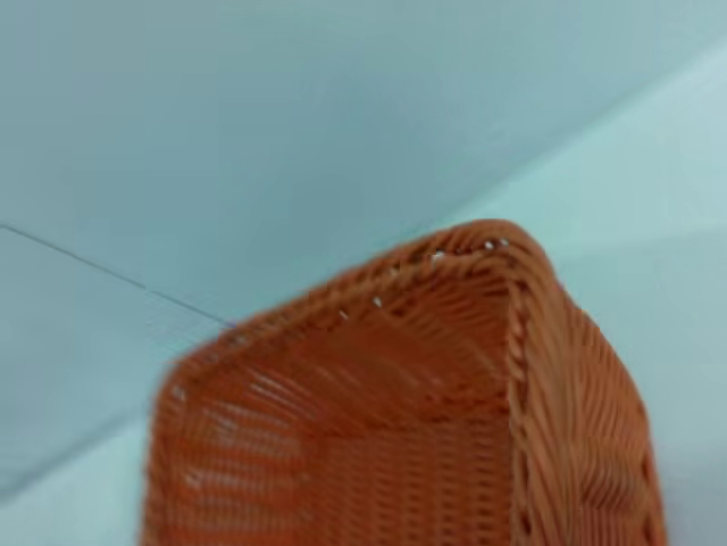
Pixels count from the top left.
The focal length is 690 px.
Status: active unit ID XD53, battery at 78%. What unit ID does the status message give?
The unit ID is XD53.
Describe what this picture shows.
An empty orange-brown woven basket is seen from above at an angle, against a pale blue-green background.
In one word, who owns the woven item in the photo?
Unknown
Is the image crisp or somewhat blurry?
Somewhat blurry
Tell me: the point at (x=292, y=24) or the point at (x=519, y=127), which is nearer the camera?
the point at (x=292, y=24)
Find the depth of the point at (x=270, y=320). [metres]
0.367 metres
which is nearer, the point at (x=74, y=228) or the orange basket at (x=454, y=398)
the orange basket at (x=454, y=398)
